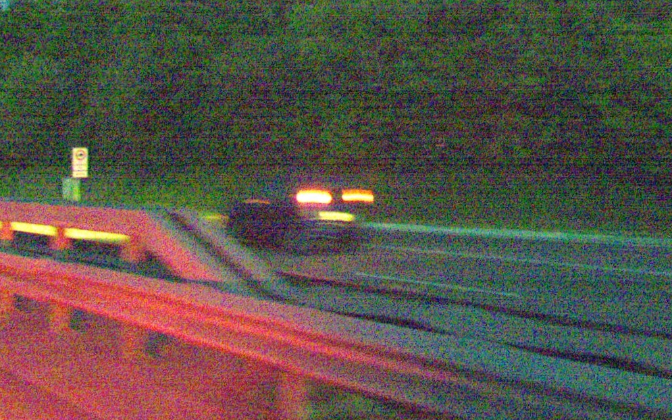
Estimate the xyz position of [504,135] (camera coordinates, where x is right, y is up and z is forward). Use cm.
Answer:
(587, 251, 2293)

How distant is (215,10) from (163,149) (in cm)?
752

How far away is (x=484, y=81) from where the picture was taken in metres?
23.6

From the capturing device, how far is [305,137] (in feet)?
99.6

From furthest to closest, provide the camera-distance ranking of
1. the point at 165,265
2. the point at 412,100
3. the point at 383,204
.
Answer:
the point at 412,100, the point at 383,204, the point at 165,265

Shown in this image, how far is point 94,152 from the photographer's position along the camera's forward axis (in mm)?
47372

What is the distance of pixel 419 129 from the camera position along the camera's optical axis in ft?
80.6

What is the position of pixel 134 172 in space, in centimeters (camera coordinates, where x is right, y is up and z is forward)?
(-1162, 219, 4042)

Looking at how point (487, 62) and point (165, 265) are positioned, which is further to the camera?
point (487, 62)

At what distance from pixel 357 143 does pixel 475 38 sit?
21.8ft

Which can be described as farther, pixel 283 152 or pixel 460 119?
pixel 283 152

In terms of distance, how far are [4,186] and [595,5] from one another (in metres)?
44.3

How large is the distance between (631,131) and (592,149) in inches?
69.5

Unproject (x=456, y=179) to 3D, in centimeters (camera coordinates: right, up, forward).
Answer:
(444, 108, 2444)

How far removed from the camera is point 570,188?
69.0ft

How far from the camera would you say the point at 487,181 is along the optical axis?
2336 cm

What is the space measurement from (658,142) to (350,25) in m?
14.1

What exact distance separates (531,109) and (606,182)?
130 inches

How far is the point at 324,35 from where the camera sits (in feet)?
87.3

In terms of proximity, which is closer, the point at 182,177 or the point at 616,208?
the point at 616,208

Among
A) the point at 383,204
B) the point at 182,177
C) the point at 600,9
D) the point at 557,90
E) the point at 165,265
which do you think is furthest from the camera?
the point at 182,177

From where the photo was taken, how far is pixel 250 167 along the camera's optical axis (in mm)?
33714

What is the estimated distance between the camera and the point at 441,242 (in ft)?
53.0
